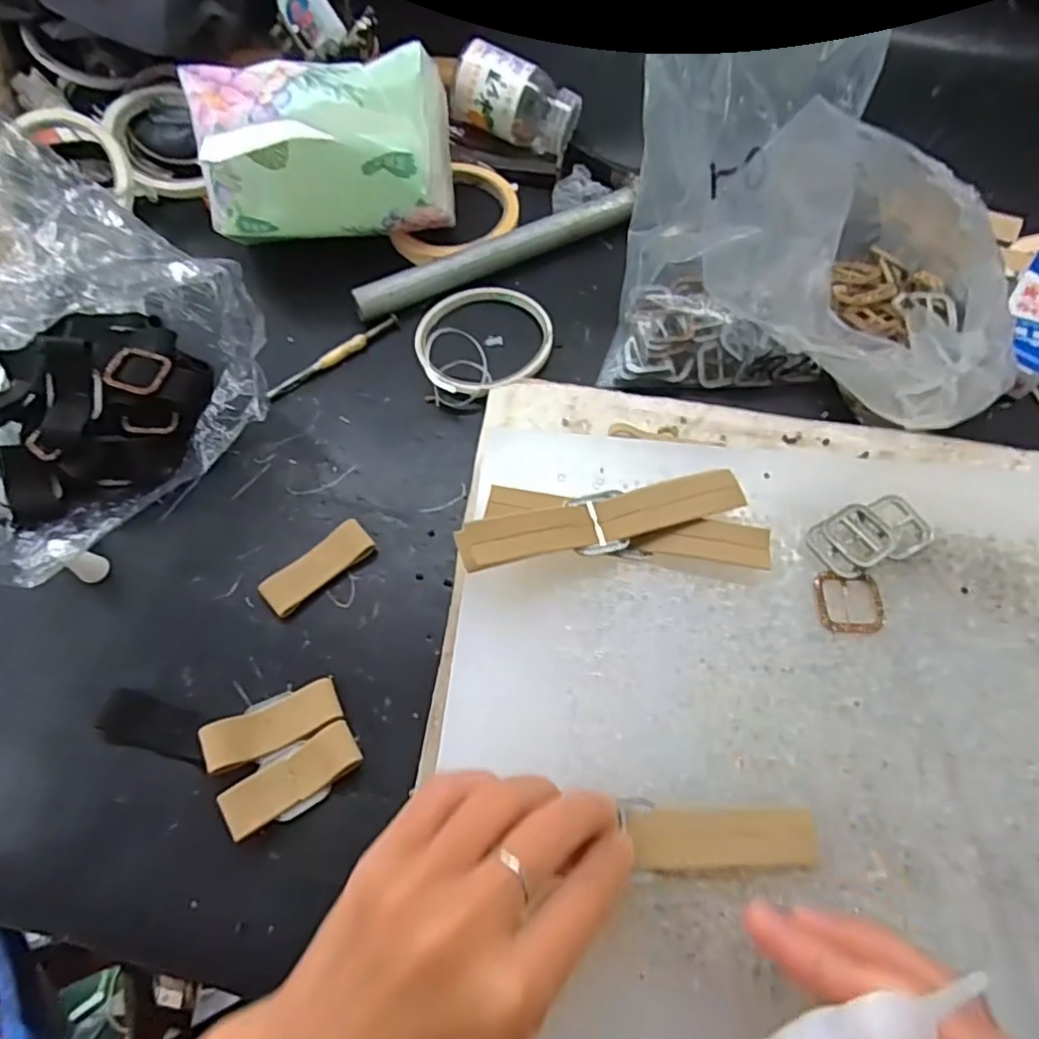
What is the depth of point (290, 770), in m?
0.275
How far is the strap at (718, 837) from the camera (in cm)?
23.7
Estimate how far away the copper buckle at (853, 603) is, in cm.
27.5
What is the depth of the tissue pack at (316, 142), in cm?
39.5
